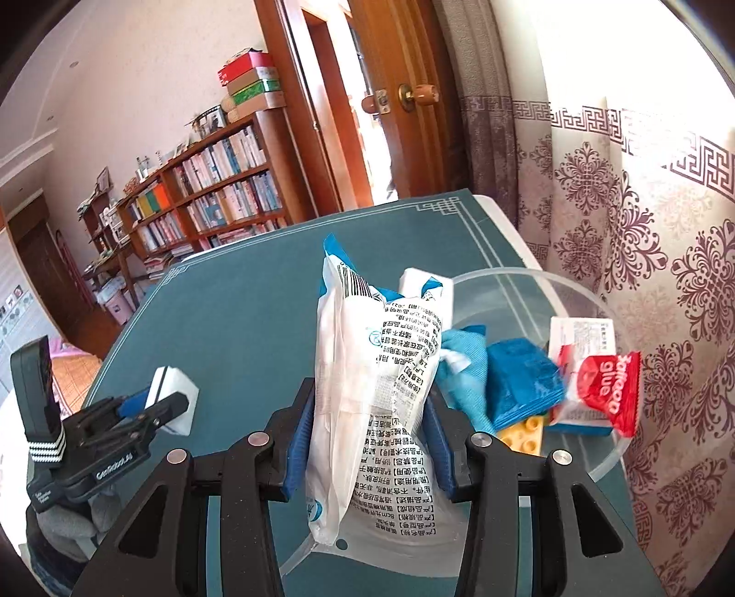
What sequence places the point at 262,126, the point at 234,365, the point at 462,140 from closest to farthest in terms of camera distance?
1. the point at 234,365
2. the point at 462,140
3. the point at 262,126

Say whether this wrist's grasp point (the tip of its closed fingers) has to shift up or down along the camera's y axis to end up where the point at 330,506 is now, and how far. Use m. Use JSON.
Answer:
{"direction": "down", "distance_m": 0.027}

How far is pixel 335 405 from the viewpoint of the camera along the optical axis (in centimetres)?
9.0

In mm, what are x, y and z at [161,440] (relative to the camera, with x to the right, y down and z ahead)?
(-245, 153, 241)

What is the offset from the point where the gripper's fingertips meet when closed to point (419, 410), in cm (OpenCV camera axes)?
(1.7, -0.1, -3.3)

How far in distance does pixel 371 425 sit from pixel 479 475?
0.128 feet

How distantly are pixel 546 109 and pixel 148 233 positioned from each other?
2.47 metres

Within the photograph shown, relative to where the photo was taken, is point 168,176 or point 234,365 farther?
point 168,176

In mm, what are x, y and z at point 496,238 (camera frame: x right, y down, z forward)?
(186, -105, 371)

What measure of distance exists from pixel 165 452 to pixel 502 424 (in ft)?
1.10

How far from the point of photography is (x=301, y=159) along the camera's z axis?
1.27m

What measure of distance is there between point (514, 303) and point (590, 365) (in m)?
0.13

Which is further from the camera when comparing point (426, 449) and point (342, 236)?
point (342, 236)

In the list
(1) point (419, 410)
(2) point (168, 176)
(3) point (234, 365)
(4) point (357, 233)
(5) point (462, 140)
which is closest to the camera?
(1) point (419, 410)

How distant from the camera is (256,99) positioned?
3.066 feet

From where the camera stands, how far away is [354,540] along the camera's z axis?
0.248 feet

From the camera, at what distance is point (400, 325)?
105mm

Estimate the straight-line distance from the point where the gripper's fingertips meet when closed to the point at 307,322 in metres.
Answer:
0.22

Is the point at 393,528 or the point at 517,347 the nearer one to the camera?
the point at 393,528

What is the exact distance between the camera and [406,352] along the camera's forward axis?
101mm

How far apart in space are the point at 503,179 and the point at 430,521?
86.4 cm

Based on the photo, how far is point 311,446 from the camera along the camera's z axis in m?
0.09

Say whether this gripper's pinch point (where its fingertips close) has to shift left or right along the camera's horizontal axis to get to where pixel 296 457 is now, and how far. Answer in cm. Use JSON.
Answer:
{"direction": "left", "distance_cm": 2.3}

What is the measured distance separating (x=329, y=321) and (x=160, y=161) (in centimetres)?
215.8

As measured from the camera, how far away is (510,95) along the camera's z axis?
1.728ft

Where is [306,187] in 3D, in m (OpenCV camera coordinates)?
(-0.326, -0.648, 1.362)

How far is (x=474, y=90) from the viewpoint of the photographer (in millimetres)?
579
